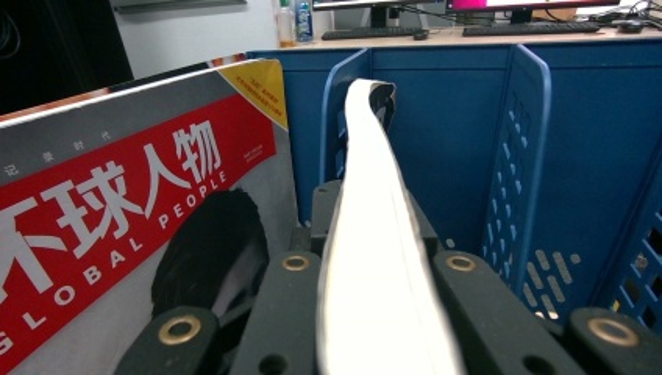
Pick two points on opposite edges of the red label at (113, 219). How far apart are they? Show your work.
Actual size ≈ 4.8 cm
Opposite edges: (67, 163), (145, 258)
Size in the image = √((145 − 67)² + (258 − 163)²) = 123 px
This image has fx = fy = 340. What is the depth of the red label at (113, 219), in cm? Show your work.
Distance = focal length × actual size / size in the image = 340 × 4.8 / 123 = 13.3 cm
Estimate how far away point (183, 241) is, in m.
0.16
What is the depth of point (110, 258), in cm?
12.6
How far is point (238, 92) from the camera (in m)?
0.20
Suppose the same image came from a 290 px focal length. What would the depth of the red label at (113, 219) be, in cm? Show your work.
Distance = focal length × actual size / size in the image = 290 × 4.8 / 123 = 11.3 cm
